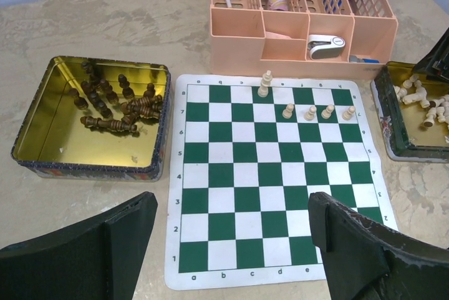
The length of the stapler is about 6.3 centimetres.
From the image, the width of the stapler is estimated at 4.2 centimetres.
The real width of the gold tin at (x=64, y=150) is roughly 17.8 centimetres.
